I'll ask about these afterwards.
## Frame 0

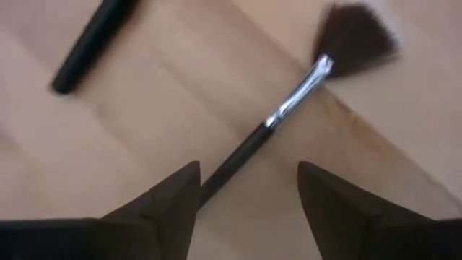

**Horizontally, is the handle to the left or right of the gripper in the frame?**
left

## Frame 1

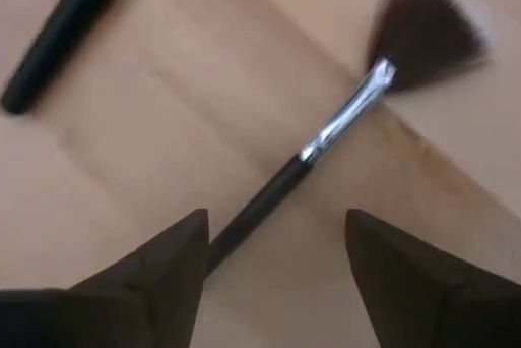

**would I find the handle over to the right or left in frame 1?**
left

